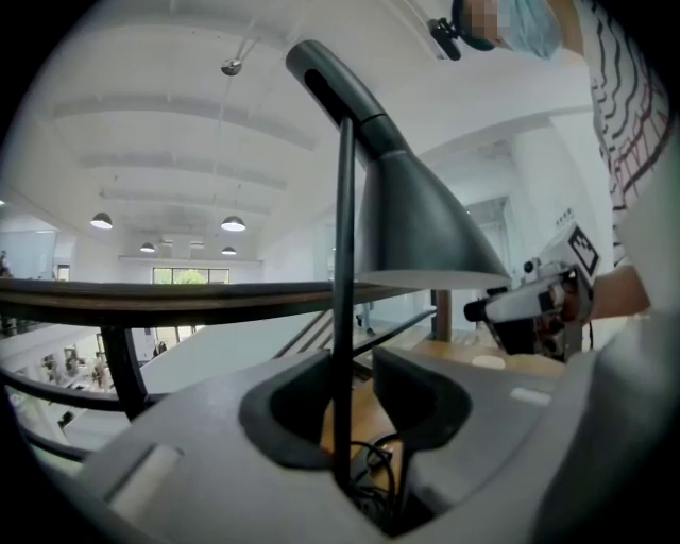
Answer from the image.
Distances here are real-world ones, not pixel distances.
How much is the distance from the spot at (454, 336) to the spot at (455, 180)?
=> about 11.4 ft
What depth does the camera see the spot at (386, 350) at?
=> about 0.3 ft
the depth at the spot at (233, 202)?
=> about 13.2 ft
